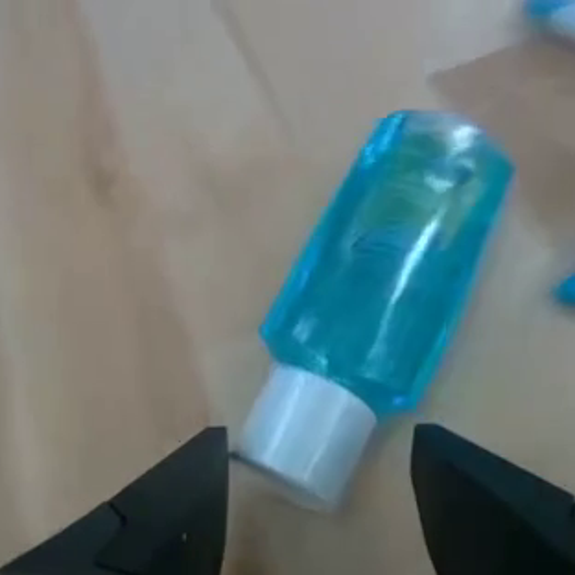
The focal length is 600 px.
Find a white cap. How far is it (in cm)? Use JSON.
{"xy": [303, 432], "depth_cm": 10.7}
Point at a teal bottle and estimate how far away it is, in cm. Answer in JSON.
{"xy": [389, 258], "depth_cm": 11.8}
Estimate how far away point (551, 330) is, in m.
0.13
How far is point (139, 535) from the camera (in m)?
0.07
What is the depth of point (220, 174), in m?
0.16
